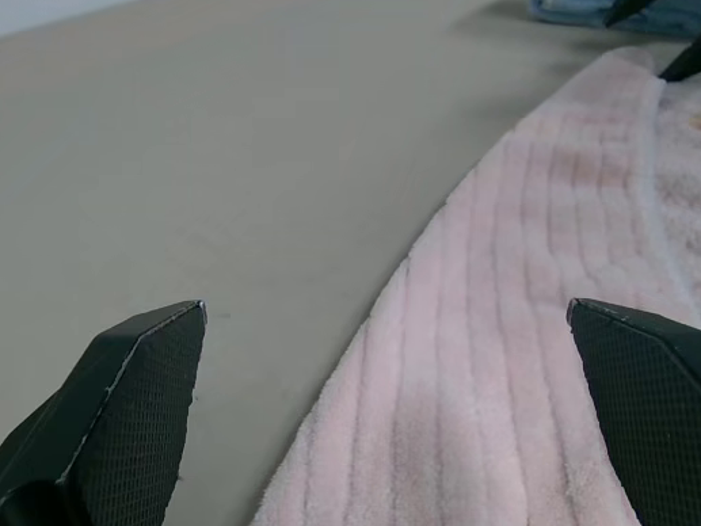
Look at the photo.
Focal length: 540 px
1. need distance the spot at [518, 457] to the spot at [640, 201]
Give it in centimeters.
15.2 centimeters
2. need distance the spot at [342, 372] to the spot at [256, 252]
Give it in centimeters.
9.0 centimeters
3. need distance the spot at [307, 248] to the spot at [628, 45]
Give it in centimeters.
36.7 centimeters
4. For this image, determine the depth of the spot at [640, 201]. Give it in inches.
9.8 inches
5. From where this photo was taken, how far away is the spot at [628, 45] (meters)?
0.448 meters
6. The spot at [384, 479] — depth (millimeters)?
151 millimeters
